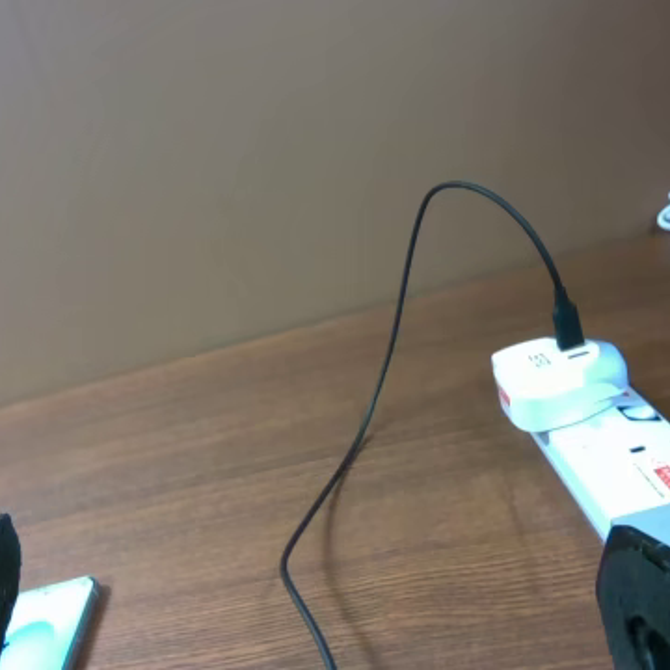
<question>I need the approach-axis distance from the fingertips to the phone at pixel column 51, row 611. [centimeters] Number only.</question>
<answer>18.3</answer>
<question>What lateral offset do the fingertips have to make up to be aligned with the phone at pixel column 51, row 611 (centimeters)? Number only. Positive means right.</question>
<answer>-15.4</answer>
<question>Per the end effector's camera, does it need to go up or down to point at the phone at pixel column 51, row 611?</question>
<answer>down</answer>
